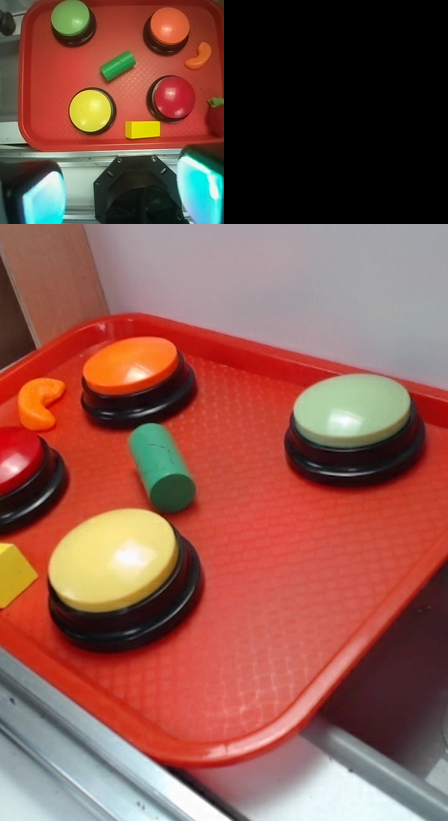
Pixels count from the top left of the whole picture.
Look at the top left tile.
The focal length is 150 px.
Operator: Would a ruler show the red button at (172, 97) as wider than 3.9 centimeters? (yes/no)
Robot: Yes
